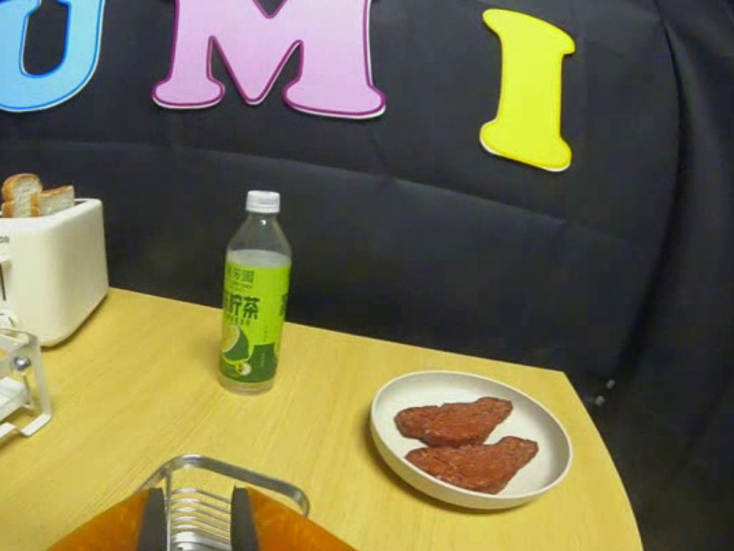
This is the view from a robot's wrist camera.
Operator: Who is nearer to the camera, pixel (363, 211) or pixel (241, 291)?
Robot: pixel (241, 291)
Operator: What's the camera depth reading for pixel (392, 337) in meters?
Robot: 0.704 meters
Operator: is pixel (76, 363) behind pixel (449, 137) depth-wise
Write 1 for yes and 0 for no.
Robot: 0
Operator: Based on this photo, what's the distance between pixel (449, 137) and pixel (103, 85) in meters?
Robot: 0.536 meters
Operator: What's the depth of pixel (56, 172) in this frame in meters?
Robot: 0.594 meters
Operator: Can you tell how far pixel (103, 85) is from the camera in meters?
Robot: 0.561 meters
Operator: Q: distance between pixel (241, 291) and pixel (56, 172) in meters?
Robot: 0.496 meters
